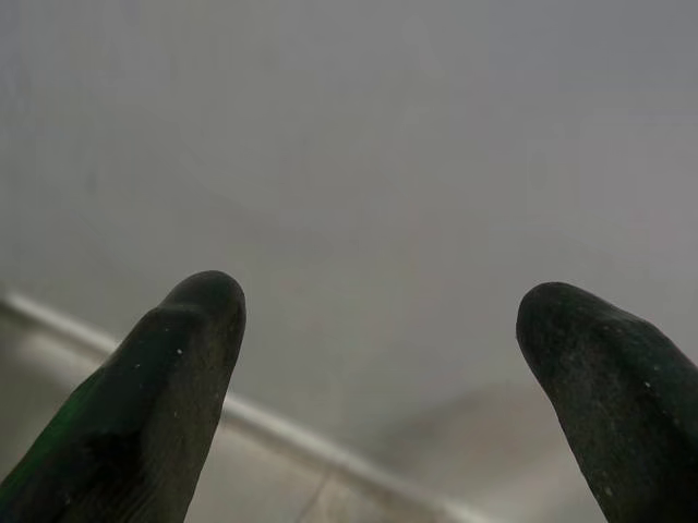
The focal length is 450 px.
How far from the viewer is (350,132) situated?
263 millimetres

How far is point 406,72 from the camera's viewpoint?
0.738ft

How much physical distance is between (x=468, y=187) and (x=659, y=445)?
213 mm

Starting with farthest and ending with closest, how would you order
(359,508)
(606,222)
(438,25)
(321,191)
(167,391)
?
(359,508) > (321,191) > (606,222) > (438,25) > (167,391)

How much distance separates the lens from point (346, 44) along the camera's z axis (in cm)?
22.6

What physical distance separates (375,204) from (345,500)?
1.923 ft

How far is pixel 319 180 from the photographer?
0.981 feet

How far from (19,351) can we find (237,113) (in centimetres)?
84.5

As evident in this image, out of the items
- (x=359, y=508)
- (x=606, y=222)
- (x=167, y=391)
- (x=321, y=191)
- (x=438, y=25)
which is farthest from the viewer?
(x=359, y=508)

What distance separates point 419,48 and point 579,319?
175mm

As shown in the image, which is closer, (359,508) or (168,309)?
(168,309)

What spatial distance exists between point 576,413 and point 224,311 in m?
0.07

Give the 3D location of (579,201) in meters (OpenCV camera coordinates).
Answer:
(0.122, -0.033, 0.240)

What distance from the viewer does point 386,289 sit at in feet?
1.16

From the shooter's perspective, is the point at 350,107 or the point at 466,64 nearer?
the point at 466,64

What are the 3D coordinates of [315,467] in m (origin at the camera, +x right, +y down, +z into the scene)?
(-0.060, 0.325, 0.693)

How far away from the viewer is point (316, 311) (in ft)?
1.35

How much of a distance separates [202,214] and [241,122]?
0.370ft

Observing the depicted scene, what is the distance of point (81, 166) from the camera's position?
0.39m

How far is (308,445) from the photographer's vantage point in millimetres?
654

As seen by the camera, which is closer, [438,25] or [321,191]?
[438,25]

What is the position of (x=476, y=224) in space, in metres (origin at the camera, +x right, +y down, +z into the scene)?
(0.076, -0.023, 0.277)

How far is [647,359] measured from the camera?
0.221 feet
